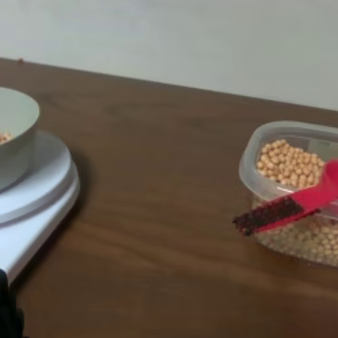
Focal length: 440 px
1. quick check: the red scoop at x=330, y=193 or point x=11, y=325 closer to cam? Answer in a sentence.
That's point x=11, y=325.
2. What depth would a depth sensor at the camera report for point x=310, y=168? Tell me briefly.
Roughly 35 centimetres from the viewpoint.
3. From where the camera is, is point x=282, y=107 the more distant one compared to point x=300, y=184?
Yep
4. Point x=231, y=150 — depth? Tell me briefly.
Close to 48 centimetres.
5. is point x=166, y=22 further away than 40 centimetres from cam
Yep
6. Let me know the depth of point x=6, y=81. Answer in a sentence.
It's 63 centimetres away.
